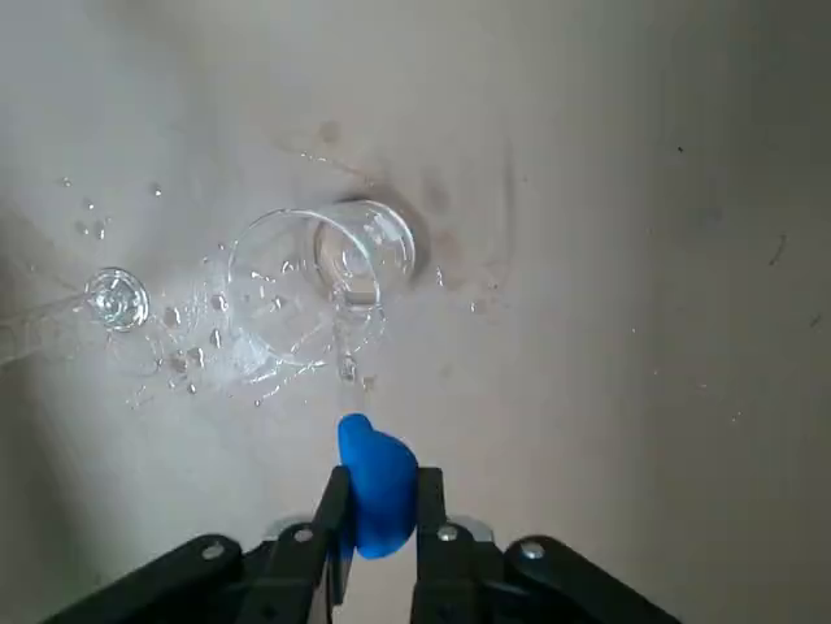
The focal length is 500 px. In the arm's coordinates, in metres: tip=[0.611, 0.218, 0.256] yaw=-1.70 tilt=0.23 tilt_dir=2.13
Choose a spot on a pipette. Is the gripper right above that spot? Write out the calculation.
Pipette: at (379, 494)
Going straight down, the gripper lands at: (389, 490)
Offset right in the image ~ 0.002 m
Offset up in the image ~ 0.010 m
Image right, in the arm's axes = (cos(yaw), sin(yaw)) = (cos(-1.70), sin(-1.70)) = (-0.129, -0.992)
Image up, in the arm's axes = (-sin(yaw), cos(yaw)) = (0.992, -0.129)
Move = offset right * image right + offset up * image up = 0.002 * (-0.129, -0.992) + 0.010 * (0.992, -0.129) = (0.010, -0.003) m
Target = tip + move = (0.611, 0.218) + (0.010, -0.003) = (0.621, 0.215) m
Distance to move = sqrt(0.010**2 + (-0.003)**2) = 0.010 m
Lined up (within 0.02 m)? 0.010 < 0.02, so yes
